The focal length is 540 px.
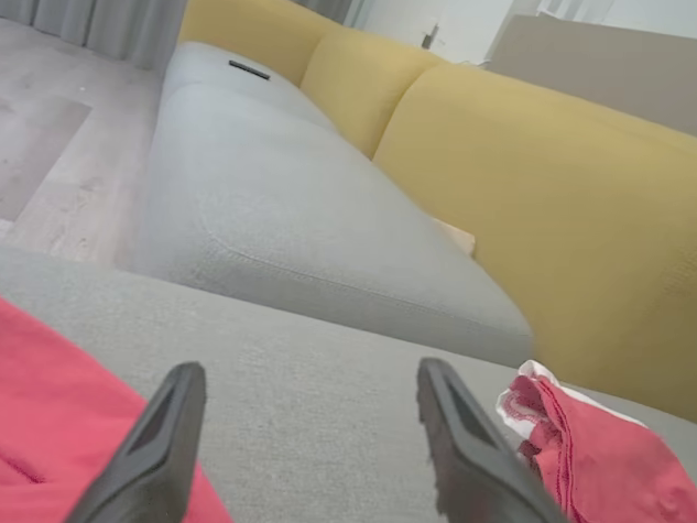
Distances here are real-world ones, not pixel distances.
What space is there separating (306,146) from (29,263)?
0.84 m

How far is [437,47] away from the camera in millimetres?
2311

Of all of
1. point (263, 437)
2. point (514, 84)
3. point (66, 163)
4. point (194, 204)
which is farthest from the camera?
point (66, 163)

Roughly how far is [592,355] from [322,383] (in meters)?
0.60

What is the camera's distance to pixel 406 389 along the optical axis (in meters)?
0.40

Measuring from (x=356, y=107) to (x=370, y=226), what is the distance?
1212 millimetres

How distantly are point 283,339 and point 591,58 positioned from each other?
1428 millimetres

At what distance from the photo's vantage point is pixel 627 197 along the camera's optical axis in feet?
2.80

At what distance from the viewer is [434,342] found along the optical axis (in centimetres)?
72.8

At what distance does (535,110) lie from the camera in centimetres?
115.0

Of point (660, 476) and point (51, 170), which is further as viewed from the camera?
point (51, 170)

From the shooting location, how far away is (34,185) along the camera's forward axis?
1320mm

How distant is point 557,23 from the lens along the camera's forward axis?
1.69 m

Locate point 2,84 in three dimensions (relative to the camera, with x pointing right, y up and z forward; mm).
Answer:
(-1271, 656, 1962)

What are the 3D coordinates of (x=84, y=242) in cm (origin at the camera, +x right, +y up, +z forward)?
(-58.6, 4.3, 116.9)

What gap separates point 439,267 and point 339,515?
623 millimetres

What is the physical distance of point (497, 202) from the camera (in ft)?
3.68

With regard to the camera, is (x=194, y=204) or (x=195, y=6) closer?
(x=194, y=204)

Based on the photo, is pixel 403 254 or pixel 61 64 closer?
pixel 403 254

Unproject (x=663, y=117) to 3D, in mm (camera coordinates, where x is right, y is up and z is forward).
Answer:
(678, 307, 1247)

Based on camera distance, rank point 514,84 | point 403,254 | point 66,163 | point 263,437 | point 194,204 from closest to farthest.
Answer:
point 263,437 < point 194,204 < point 403,254 < point 514,84 < point 66,163

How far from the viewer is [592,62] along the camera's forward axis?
150.4 centimetres

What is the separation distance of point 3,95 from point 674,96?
2008 mm
